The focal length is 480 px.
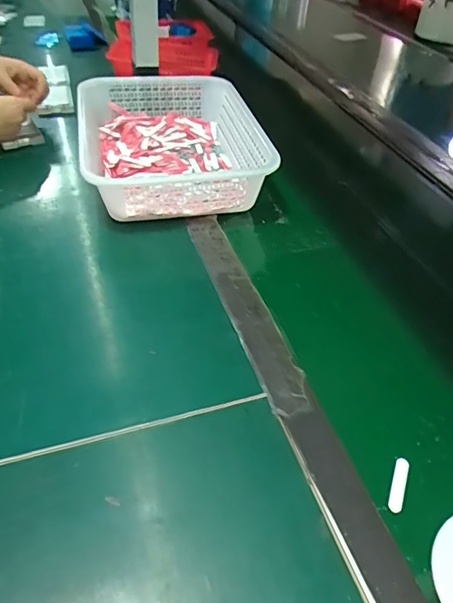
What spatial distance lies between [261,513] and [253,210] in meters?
0.440

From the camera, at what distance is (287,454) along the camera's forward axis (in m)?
0.423

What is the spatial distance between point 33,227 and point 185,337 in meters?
0.300

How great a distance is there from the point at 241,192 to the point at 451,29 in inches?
51.17

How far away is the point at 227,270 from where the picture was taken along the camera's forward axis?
24.56 inches

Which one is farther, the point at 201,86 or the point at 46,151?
the point at 201,86

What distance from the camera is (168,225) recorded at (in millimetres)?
672

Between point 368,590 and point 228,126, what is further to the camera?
point 228,126

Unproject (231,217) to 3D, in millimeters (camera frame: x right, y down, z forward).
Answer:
(7, -124, 702)

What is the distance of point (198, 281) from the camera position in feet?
1.925

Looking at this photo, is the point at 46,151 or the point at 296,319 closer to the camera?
the point at 296,319

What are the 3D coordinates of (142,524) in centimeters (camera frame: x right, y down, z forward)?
(-6.6, 17.4, 37.3)

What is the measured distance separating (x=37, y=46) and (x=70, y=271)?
0.780 meters

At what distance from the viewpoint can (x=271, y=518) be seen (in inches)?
14.97

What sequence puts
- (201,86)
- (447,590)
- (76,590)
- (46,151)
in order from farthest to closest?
(201,86) > (46,151) > (76,590) > (447,590)

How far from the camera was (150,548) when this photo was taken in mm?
361

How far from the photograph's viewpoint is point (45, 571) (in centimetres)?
34.8

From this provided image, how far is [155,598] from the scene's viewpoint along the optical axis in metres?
0.340

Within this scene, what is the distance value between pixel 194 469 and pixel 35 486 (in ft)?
0.425

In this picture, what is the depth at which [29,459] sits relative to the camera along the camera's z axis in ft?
1.339

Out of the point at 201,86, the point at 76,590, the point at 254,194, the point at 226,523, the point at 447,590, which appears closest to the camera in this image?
the point at 447,590

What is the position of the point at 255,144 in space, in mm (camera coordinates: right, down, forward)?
(46, -250, 758)

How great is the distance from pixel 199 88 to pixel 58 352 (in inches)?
23.21
